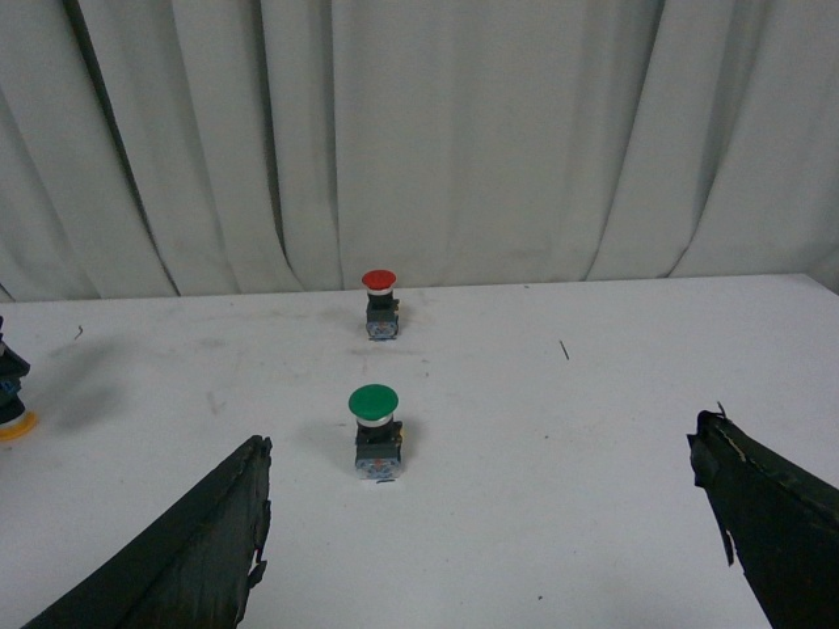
The red-capped button seen at <376, 281> is the target; the vertical direction the green button seen at <374, 402> needs to travel in the image is up.
toward the red-capped button seen at <376, 281>, the camera-relative depth direction for the green button seen at <374, 402>: farther
